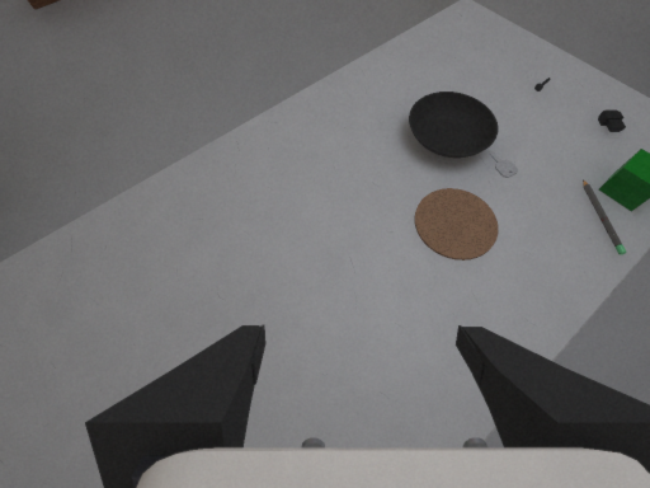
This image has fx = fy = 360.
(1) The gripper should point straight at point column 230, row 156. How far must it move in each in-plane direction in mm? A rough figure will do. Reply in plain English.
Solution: The move is 145 millimeters left and 19 millimeters up.
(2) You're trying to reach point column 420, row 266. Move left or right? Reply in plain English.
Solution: Should be right.
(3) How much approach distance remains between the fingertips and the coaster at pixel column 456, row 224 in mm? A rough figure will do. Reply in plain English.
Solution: 316 millimeters.
